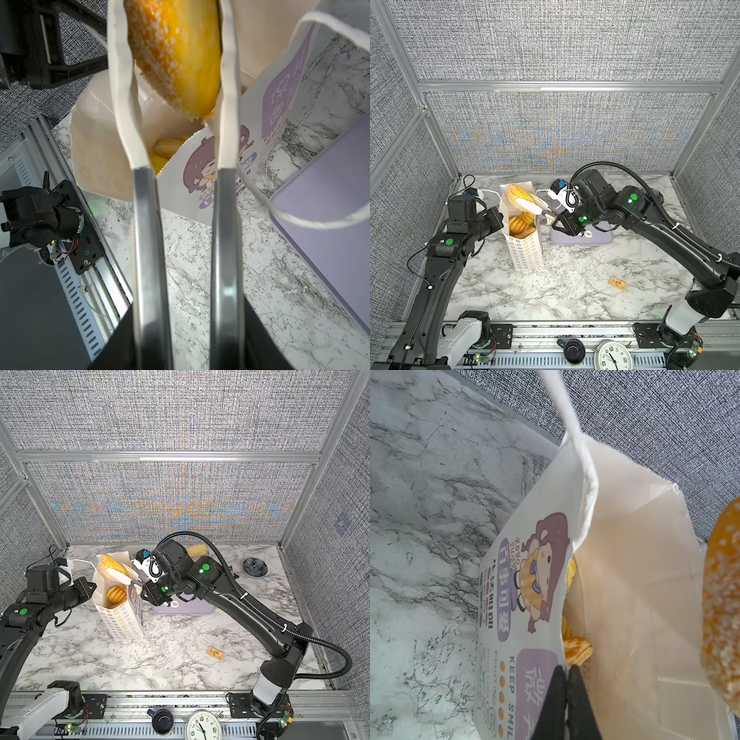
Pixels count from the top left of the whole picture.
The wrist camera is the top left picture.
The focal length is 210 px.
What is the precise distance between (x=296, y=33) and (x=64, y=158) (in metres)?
0.543

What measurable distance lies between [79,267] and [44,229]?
0.124 m

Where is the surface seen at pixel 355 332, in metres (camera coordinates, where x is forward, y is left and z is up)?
(0.304, -0.252, -0.203)

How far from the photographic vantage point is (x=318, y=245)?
33.5 centimetres

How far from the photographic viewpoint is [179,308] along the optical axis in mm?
380

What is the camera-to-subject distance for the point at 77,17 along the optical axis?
0.148m

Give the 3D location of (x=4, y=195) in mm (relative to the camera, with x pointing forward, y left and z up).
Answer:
(333, 283, -14)

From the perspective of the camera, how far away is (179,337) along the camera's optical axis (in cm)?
37.0

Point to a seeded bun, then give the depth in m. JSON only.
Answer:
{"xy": [176, 51], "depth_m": 0.082}

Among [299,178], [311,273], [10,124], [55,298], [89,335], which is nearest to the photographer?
[311,273]

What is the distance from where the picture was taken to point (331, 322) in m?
0.314

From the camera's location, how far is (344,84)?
37.3 centimetres

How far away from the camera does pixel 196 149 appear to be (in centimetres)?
15.1

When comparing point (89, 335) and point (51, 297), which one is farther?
point (51, 297)

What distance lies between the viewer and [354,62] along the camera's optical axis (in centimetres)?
37.6

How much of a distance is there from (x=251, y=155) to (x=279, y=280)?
22.4 centimetres

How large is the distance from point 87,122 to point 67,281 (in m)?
0.396

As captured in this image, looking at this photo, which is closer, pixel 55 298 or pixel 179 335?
pixel 179 335
